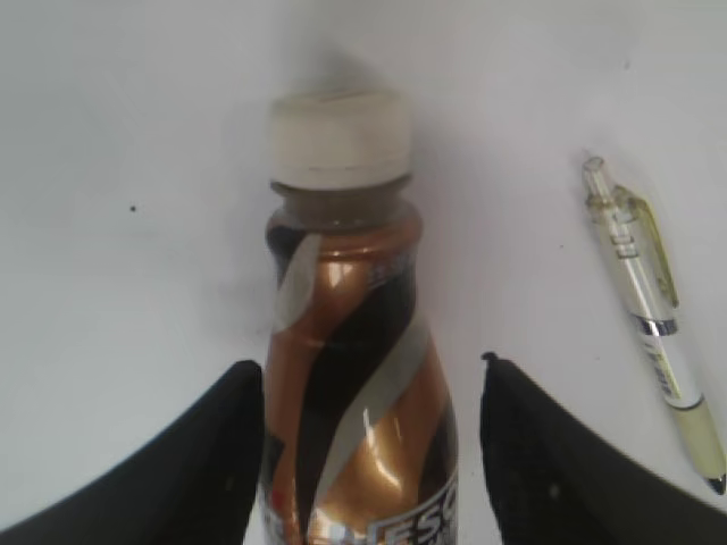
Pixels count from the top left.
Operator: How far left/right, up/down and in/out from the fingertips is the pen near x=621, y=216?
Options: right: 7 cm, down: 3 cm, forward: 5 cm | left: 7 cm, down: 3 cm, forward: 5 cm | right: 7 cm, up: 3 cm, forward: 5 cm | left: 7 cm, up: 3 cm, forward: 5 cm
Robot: right: 7 cm, up: 3 cm, forward: 5 cm
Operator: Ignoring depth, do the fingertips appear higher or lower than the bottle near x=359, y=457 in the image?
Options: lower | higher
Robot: higher
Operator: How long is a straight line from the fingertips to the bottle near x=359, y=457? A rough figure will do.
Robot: 2 cm
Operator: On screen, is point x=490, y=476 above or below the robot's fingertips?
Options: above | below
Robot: below
